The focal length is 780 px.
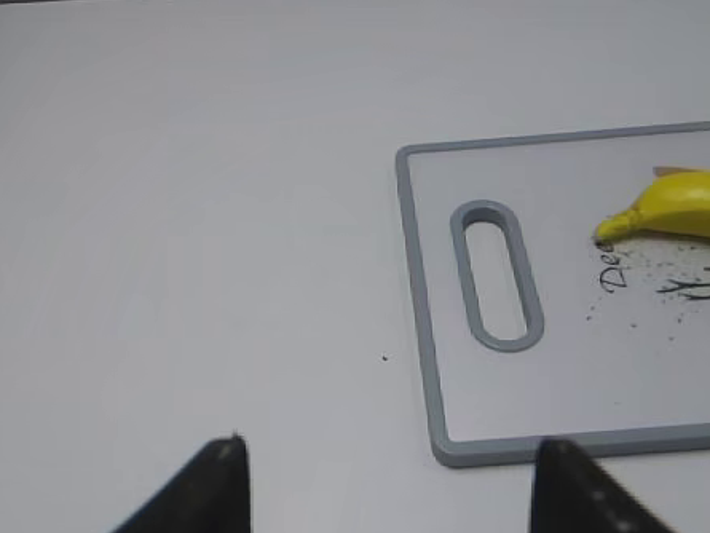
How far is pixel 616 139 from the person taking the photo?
0.505 m

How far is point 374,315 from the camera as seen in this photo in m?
0.428

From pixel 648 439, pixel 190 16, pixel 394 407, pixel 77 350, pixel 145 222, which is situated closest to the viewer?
pixel 648 439

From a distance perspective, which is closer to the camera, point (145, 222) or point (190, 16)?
point (145, 222)

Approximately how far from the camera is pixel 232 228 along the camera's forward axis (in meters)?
0.482

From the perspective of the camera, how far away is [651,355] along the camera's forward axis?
39.1 cm

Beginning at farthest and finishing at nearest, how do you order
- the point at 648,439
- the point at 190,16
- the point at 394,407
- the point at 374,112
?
1. the point at 190,16
2. the point at 374,112
3. the point at 394,407
4. the point at 648,439

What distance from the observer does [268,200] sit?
19.54 inches

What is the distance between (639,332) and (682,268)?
0.053 m

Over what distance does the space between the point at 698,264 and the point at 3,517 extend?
375mm

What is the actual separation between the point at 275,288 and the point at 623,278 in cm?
19.4

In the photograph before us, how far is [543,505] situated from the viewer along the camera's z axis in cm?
10.8

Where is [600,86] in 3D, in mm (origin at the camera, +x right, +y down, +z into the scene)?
(170, -124, 545)

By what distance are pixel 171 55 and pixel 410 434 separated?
0.378 m

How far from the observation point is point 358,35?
61.2 cm

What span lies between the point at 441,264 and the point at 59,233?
23.6cm

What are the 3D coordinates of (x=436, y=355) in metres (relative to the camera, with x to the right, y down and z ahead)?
(0.042, 0.046, 0.403)

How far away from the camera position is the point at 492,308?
1.383 ft

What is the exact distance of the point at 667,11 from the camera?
0.600m

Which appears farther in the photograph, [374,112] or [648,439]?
[374,112]

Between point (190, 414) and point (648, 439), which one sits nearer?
point (648, 439)

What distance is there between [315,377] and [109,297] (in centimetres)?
13.4

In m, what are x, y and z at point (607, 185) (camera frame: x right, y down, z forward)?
(0.154, -0.049, 0.477)
